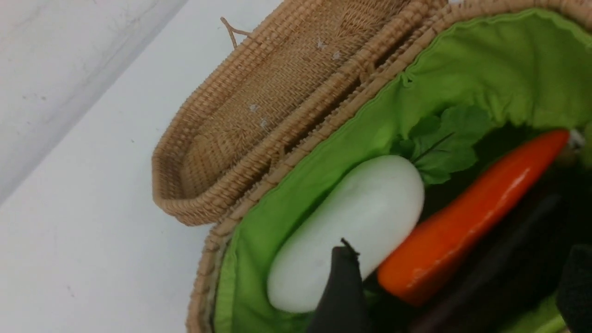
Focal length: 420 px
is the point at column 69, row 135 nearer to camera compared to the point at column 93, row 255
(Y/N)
N.

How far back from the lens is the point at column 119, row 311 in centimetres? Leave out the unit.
41.1

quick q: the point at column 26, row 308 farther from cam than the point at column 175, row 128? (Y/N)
Y.

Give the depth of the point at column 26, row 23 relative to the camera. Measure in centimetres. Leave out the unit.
44.7

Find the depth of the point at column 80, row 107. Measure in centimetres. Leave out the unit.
53.6

